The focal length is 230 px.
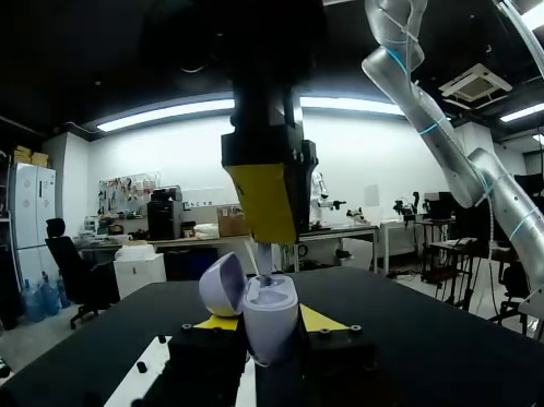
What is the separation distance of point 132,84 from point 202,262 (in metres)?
2.815

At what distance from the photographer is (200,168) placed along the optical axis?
3122 millimetres

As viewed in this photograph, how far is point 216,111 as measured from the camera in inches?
127.25

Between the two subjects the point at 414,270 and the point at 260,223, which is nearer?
the point at 260,223

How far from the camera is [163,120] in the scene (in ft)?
10.376

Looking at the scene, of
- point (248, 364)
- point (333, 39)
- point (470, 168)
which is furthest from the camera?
point (333, 39)

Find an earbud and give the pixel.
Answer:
(260, 261)

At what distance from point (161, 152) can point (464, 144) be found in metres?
5.489

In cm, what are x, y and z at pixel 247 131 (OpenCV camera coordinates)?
(-0.9, -2.6, 8.1)

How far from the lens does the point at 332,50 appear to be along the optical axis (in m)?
2.673

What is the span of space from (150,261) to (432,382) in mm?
2207

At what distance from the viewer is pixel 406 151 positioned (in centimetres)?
333.5

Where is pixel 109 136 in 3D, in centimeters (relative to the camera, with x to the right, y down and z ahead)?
(-275.7, -119.3, 311.4)

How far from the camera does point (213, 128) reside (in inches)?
126.10

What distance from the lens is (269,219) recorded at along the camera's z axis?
0.306ft

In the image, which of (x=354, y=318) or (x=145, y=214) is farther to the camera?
(x=145, y=214)

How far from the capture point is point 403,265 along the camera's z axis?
10.122ft

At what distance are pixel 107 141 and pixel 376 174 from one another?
442.7 centimetres
